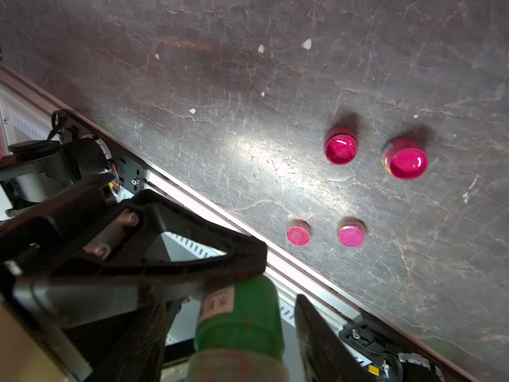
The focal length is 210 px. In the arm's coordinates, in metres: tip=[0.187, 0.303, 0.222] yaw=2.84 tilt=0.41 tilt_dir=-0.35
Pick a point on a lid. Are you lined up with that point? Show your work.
Lid: at (237, 367)
Where the gripper would land: (299, 159)
Error right in the image ≈ 0.013 m (as if seen from straight overhead; perspective puts the point's pixel left of the landing spot)
Error up in the image ≈ 0.016 m (as if seen from straight overhead; perspective puts the point's pixel below the landing spot)
Image right, in the arm's axes = (cos(yaw), sin(yaw)) = (cos(2.84), sin(2.84)) = (-0.955, 0.297)
Image up, in the arm's axes = (-sin(yaw), cos(yaw)) = (-0.297, -0.955)
Move = error right * image right + error up * image up = 0.013 * (-0.955, 0.297) + 0.016 * (-0.297, -0.955) = (-0.017, -0.011) m
Target = tip + move = (0.187, 0.303) + (-0.017, -0.011) = (0.170, 0.292) m
Distance to move = sqrt((-0.017)^2 + (-0.011)^2) = 0.02025 m
Lined up (within 0.02 m)? 0.02025 >= 0.02, so no
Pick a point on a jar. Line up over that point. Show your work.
Jar: at (240, 317)
Where the gripper would land: (299, 159)
Error right in the image ≈ 0.009 m (as if seen from straight overhead; perspective puts the point's pixel left of the landing spot)
Error up in the image ≈ 0.018 m (as if seen from straight overhead; perspective puts the point's pixel below the landing spot)
Image right, in the arm's axes = (cos(yaw), sin(yaw)) = (cos(2.84), sin(2.84)) = (-0.955, 0.297)
Image up, in the arm's axes = (-sin(yaw), cos(yaw)) = (-0.297, -0.955)
Move = error right * image right + error up * image up = 0.009 * (-0.955, 0.297) + 0.018 * (-0.297, -0.955) = (-0.014, -0.015) m
Target = tip + move = (0.187, 0.303) + (-0.014, -0.015) = (0.173, 0.288) m
Distance to move = sqrt((-0.014)^2 + (-0.015)^2) = 0.021 m
Lined up to begin with (within 0.02 m)? 0.021 >= 0.02, so no
